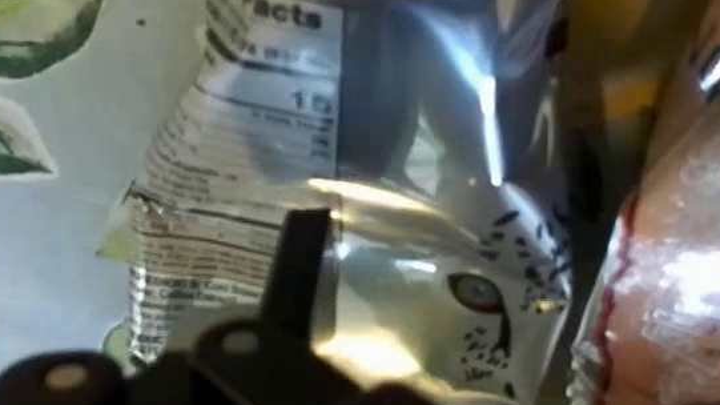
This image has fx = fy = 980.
<question>Please identify which of pixel (97, 169) and pixel (165, 211) is nearest the camera.</question>
<answer>Pixel (165, 211) is nearer the lens.</answer>
<question>Estimate how far pixel (165, 211) lies from the crumpled silver can located at (399, 168) in the physical scene.</question>
<answer>About 1.8 inches, straight-line.</answer>
<question>What's the length of the vector from pixel (519, 324) to pixel (99, 163)?</question>
<answer>Roughly 4.0 inches.</answer>
<question>Need depth of the crumpled silver can located at (399, 168) from the camera.</question>
<answer>It's 6.3 inches away.</answer>
<question>Hey, which is nearer the camera, pixel (519, 324) or pixel (706, 68)?</question>
<answer>Pixel (706, 68).</answer>
<question>For this image, is pixel (99, 163) less than 12 inches away from the camera? True or false?</question>
<answer>True</answer>
